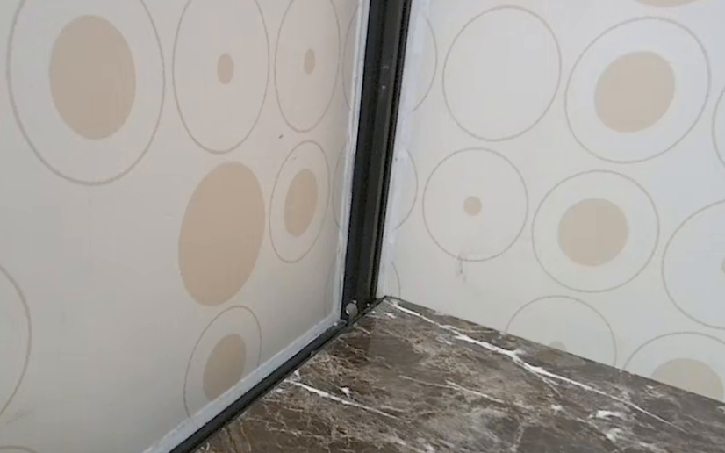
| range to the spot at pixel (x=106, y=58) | 333 millimetres. |
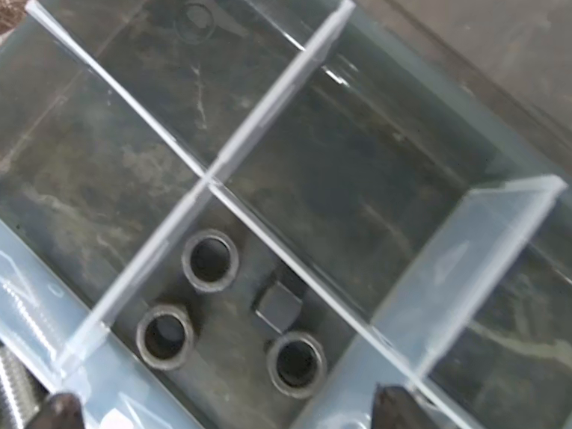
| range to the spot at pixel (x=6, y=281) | 149 millimetres. |
